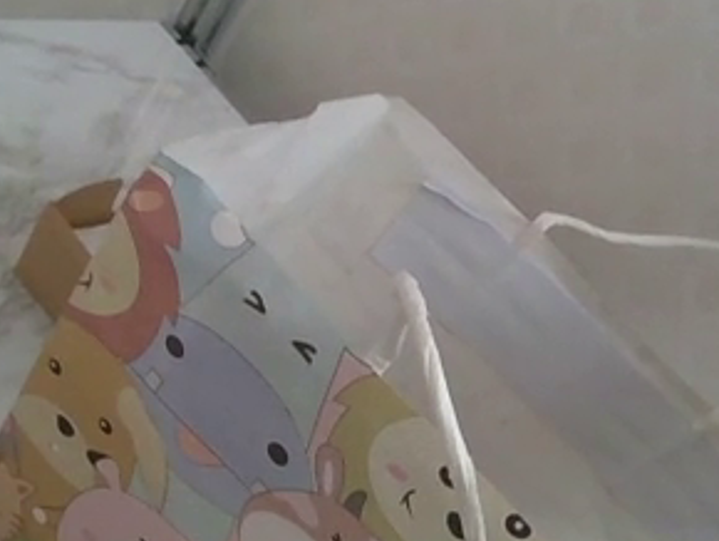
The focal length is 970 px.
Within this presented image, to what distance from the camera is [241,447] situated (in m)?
0.230

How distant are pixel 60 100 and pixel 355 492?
535 millimetres

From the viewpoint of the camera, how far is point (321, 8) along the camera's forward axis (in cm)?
83.1

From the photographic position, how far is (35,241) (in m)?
0.526

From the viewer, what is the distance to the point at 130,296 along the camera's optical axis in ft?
0.771

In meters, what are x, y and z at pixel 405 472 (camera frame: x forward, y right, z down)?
(0.207, 0.010, 0.043)

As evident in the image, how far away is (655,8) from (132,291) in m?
0.538

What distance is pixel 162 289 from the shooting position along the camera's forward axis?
0.751ft

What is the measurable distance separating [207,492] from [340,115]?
0.390 ft

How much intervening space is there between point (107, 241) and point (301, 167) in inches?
2.92

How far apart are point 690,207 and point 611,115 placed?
0.087 metres

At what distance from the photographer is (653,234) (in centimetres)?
69.9

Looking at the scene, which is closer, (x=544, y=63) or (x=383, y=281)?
(x=383, y=281)

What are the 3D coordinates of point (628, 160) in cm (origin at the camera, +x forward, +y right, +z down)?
(70.0, 19.3, -7.9)

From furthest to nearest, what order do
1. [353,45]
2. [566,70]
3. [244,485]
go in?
1. [353,45]
2. [566,70]
3. [244,485]

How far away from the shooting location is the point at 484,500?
0.656ft

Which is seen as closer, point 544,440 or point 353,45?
point 544,440

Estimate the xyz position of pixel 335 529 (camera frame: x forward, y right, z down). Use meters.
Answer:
(0.223, -0.005, 0.060)

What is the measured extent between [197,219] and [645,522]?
0.599 feet

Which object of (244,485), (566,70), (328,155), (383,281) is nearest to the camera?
(244,485)

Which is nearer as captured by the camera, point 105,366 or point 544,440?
point 105,366

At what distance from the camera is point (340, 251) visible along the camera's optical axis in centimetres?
33.1

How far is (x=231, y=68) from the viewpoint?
0.900 metres
